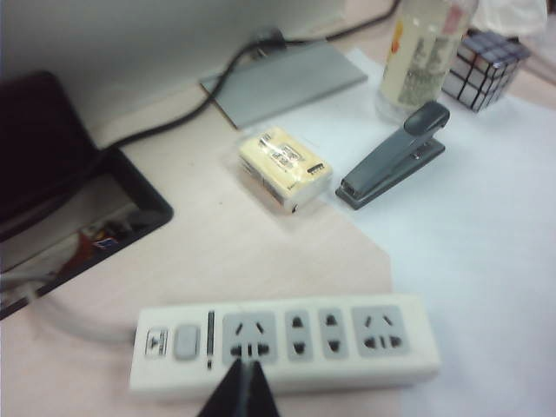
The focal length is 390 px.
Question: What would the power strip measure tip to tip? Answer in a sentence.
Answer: I'd say 0.195m.

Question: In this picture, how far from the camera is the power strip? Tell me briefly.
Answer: About 0.255m from the camera.

